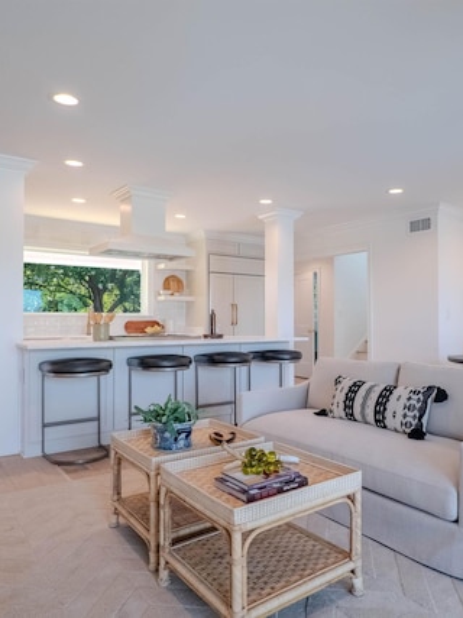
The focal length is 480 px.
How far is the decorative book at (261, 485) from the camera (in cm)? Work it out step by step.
Opposite edges: (220, 489), (308, 482)
Real size ≈ 33.7 cm
Size in the image = sqrt((308 - 220)^2 + (489 - 482)^2) = 88 px
Depth = focal length * real size / size in the image = 480 * 33.7 / 88 = 183.8 cm
